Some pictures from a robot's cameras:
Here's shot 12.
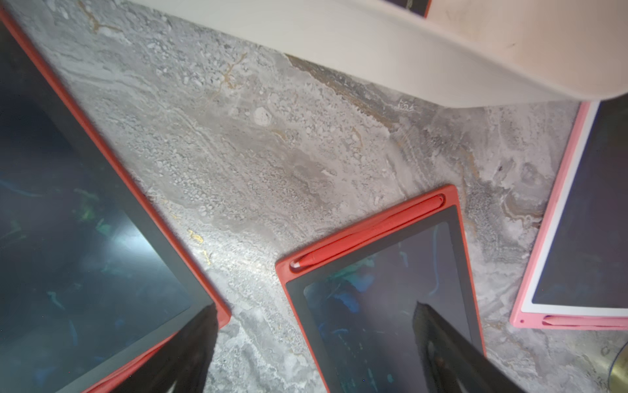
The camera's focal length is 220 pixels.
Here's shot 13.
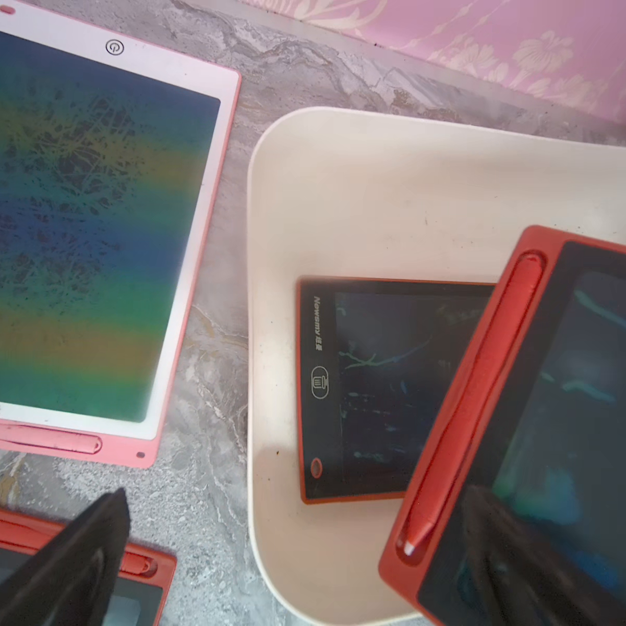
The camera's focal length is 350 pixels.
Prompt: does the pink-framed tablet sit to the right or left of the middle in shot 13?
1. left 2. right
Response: 1

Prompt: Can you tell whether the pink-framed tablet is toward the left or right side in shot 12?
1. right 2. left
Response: 1

